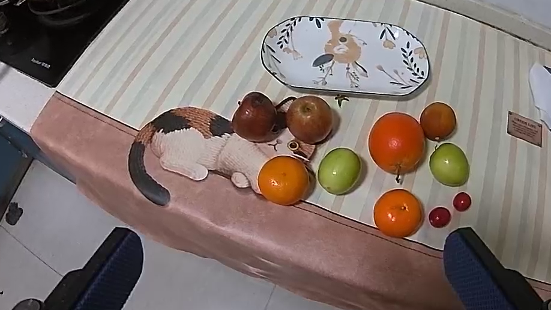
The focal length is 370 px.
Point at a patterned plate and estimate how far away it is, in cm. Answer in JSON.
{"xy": [310, 51], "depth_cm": 60.8}
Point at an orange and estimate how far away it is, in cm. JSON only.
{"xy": [397, 212], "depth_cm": 42.8}
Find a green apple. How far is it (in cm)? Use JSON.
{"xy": [340, 169], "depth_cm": 45.4}
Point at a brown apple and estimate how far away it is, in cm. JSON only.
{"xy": [310, 114], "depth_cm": 48.6}
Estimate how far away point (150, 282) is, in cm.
111.0
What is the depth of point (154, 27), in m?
0.656
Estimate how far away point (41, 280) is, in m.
1.081
